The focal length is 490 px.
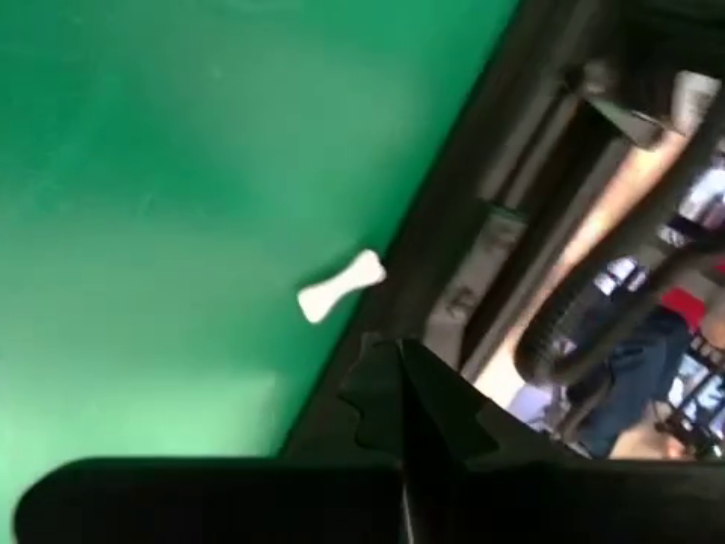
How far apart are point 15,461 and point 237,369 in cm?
5.0

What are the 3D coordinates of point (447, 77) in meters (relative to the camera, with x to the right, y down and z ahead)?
(0.019, -0.043, 0.110)

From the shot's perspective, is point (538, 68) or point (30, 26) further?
point (538, 68)

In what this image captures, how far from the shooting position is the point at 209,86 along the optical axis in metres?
0.084

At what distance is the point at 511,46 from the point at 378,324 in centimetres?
7.6

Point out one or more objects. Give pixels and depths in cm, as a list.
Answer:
- single white stick [343, 287]: 12.4 cm

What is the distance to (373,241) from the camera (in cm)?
12.1

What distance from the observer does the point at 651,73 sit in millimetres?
108

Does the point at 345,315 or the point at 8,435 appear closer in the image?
the point at 8,435

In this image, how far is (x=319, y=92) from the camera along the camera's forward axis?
9.5cm

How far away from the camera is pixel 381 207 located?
0.381 ft

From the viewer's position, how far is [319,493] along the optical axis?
34mm

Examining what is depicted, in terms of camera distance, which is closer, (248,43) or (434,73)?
(248,43)

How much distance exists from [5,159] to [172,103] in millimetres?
27

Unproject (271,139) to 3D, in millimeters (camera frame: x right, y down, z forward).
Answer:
(-18, -26, 96)

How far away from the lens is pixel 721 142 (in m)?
0.107

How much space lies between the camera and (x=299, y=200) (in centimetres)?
10.2
